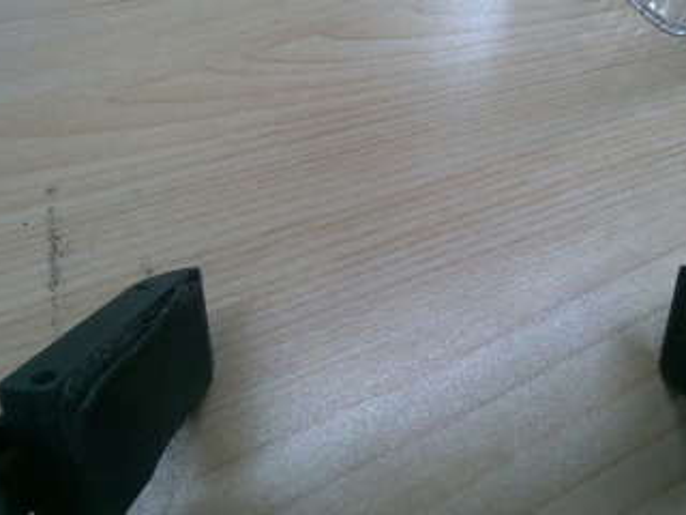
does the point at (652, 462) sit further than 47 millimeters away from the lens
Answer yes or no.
yes

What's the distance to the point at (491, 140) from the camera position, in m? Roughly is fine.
Somewhere near 0.12 meters.

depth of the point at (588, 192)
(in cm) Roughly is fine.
Roughly 11 centimeters.

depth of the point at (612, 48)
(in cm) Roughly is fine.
14 centimeters.

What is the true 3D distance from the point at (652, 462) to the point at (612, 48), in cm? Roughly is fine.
approx 12 centimeters

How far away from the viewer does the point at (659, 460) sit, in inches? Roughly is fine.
I'd estimate 3 inches.

